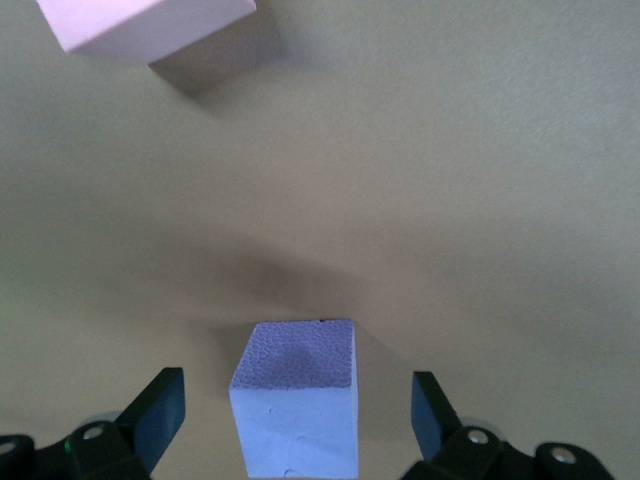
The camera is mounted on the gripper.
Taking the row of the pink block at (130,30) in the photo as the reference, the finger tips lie below it.
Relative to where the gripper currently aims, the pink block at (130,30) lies 0.059m left and 0.141m up.
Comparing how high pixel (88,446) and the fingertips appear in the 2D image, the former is lower.
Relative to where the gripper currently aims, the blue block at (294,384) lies 0.002m left and 0.001m up.
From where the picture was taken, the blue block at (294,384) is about 0.168m away.
